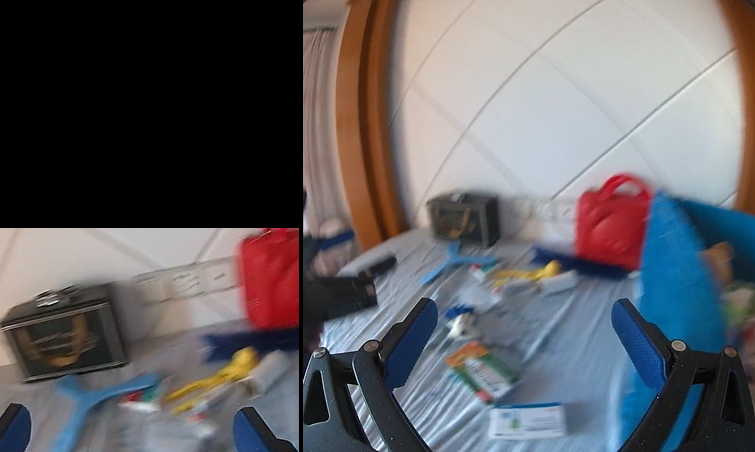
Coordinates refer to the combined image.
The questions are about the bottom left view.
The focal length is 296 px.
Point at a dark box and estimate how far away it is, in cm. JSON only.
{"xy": [64, 335], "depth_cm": 65.2}
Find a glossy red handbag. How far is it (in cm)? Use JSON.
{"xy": [293, 278], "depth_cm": 53.8}
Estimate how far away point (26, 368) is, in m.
0.697
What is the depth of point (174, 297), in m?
0.728
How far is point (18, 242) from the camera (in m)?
0.673
